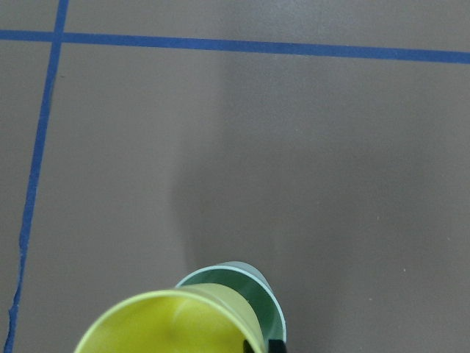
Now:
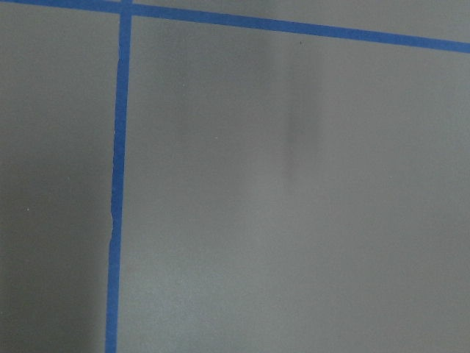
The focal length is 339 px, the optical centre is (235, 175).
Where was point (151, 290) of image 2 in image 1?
out of view
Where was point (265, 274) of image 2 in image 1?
out of view
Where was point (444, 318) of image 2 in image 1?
out of view
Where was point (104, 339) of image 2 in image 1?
out of view
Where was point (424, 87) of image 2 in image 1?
out of view
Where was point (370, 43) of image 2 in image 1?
out of view
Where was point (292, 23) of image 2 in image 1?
out of view
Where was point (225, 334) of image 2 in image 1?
out of view
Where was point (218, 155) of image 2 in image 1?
out of view
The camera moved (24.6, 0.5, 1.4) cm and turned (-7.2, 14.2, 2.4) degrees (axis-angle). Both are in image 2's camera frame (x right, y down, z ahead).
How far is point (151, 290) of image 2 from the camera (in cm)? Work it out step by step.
Match in image 1: out of view, so can't triangulate
Depth by eye ≈ 31.5 cm
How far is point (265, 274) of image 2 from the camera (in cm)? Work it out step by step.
Match in image 1: out of view, so can't triangulate
Depth by eye ≈ 33.1 cm
